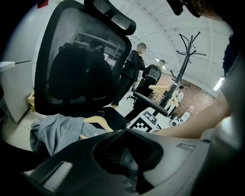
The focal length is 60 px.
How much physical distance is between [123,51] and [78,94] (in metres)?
0.393

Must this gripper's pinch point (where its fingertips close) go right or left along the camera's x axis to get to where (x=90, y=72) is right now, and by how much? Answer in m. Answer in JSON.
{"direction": "left", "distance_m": 0.175}

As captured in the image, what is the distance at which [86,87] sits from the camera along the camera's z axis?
281 millimetres

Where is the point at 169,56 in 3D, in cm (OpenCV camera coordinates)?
(220.6, -202.1, 199.2)

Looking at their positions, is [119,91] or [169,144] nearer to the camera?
[169,144]

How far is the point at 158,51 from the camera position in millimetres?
2160

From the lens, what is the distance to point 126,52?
35.0cm

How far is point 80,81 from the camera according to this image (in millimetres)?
243

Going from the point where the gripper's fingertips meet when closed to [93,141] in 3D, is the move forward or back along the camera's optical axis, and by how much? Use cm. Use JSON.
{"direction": "back", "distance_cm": 5.4}

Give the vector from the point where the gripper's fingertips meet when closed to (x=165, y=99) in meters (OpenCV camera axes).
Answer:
(0.393, -0.046, 0.370)

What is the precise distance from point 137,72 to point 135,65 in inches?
6.42

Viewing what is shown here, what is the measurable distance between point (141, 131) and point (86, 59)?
339 millimetres

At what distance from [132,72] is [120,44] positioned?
79.3cm

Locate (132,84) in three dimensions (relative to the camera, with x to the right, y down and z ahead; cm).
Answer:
(18.1, -31.0, 120.1)

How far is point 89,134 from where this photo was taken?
0.233m

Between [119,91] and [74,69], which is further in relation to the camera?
[119,91]

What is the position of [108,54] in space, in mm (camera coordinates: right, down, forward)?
(-85, -256, 279)

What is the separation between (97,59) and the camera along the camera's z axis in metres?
0.254

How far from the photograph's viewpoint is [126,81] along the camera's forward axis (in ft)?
3.619

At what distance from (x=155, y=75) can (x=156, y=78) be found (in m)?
0.109

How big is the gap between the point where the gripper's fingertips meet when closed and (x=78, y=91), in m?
0.296

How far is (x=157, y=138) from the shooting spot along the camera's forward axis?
0.189 feet

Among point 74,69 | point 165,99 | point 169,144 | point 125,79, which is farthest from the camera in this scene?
point 125,79

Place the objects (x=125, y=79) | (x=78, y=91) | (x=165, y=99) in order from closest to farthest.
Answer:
1. (x=78, y=91)
2. (x=165, y=99)
3. (x=125, y=79)

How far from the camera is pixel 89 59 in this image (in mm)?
224

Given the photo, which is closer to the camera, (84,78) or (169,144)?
(169,144)

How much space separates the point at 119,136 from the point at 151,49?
12.143 feet
